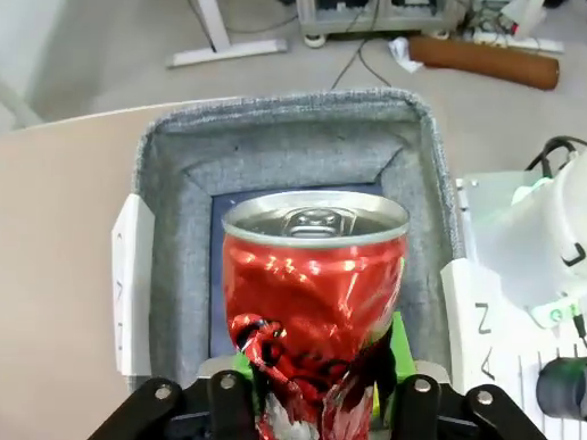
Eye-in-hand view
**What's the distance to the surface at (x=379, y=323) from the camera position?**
approximately 11.4 cm

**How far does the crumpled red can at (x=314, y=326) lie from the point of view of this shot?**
approximately 10.9 cm

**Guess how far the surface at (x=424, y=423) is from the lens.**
approximately 8.6 cm

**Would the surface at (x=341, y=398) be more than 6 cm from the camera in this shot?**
yes

